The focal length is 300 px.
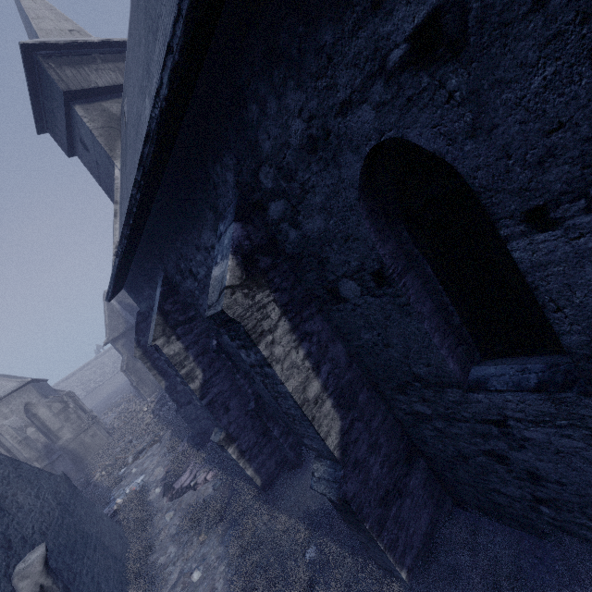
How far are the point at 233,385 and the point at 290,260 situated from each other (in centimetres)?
488

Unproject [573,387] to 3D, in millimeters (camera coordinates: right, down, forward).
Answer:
(2452, 804, 2611)

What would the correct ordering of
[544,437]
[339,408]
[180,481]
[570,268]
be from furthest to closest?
[180,481]
[339,408]
[544,437]
[570,268]

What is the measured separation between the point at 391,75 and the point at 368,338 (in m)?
2.78

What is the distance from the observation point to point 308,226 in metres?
3.44

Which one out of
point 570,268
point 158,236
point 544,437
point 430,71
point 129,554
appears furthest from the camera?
point 129,554

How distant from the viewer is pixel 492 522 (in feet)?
14.2

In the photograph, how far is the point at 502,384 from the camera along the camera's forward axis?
10.1ft

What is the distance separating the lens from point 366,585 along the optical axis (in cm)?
449

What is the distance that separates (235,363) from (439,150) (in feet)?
22.3

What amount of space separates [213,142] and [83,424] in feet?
88.5

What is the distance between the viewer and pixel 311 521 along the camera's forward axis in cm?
603

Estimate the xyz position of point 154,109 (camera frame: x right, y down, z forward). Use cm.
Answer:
(-154, -202, 321)

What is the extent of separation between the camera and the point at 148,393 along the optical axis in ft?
99.1

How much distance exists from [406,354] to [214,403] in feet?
17.6

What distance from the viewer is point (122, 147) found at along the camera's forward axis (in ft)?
34.7

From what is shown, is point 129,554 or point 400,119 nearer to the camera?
point 400,119

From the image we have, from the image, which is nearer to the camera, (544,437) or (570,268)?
(570,268)

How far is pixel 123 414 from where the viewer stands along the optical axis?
98.8 feet

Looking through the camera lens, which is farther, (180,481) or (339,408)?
(180,481)

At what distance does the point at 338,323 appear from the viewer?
4.11 m

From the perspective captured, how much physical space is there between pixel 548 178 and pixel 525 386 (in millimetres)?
2018

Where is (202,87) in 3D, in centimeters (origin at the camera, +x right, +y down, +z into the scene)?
(-104, -230, 326)
